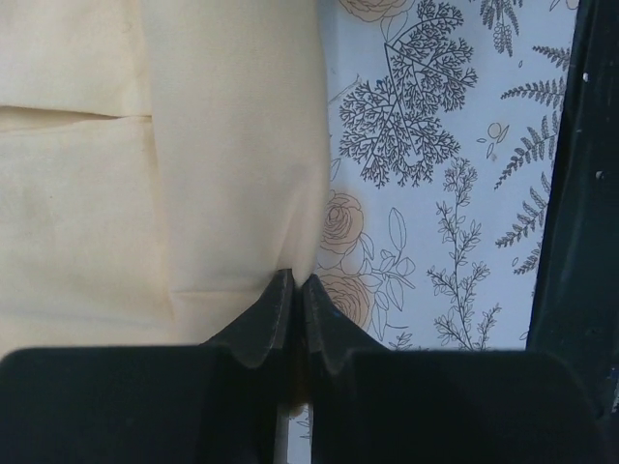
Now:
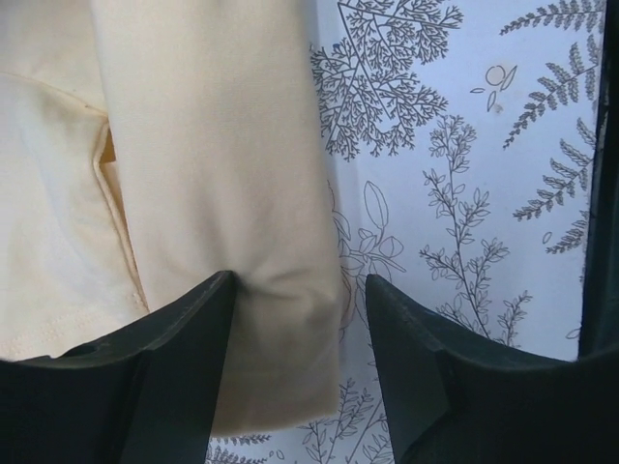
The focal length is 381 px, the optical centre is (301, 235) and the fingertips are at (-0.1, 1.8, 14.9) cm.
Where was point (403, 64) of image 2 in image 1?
[431, 109]
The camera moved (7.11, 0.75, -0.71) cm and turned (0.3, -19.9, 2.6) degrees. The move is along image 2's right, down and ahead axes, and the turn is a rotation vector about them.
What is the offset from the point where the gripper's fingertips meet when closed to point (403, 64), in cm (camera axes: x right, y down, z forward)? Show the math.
In image 1: (431, 109)
Lens distortion: small
With the camera's turn undone = (431, 109) rotated by (-0.3, 19.9, -2.6) degrees = (598, 75)
Disparity in x = 598 - 403 = 195 px
Pixels from centre = 598 - 301 = 297 px
Depth = (focal length * move right - pixels from centre * move ahead) / disparity = (381 * 7.11 - 297 * (-0.71)) / 195 = (2708.91 - (-210.87)) / 195 = 2919.78 / 195 = 15.0 cm
Right of the camera = (x - centre x) * depth / focal length = (403 - 301) * 15.0 / 381 = 4.0 cm
Down from the camera = (y - centre y) * depth / focal length = (64 - 235) * 15.0 / 381 = -6.7 cm
From the fingertips = (right, down, depth) - fingertips = (4.0, -6.7, 15.0) - (-0.1, 1.8, 14.9) = (4.1, -8.5, 0.1) cm
If I closed now, would that point be between the fingertips? no
